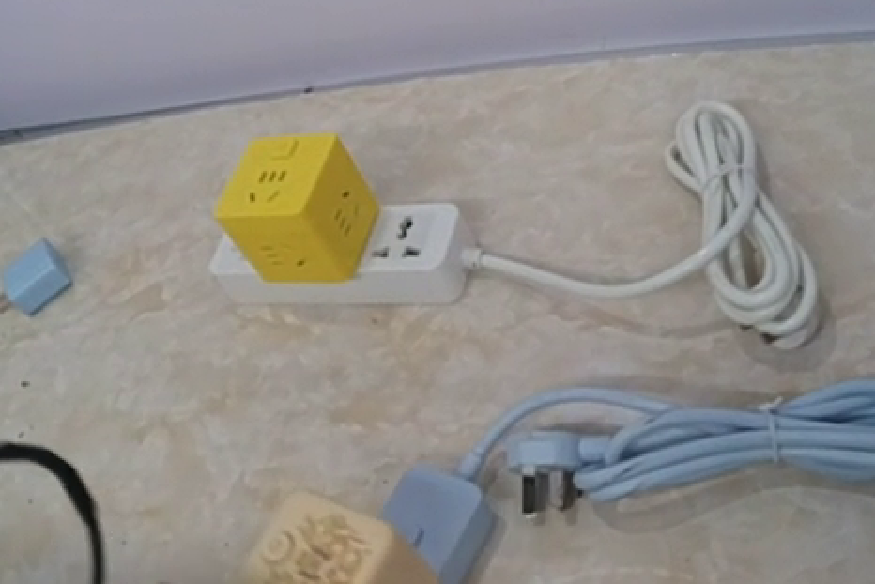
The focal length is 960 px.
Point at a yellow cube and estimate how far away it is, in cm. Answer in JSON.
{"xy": [297, 207], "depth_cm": 47.8}
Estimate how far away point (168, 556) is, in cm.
49.6
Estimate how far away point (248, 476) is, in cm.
51.0
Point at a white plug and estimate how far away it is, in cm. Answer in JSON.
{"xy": [417, 245], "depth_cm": 52.3}
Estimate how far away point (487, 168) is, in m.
0.587
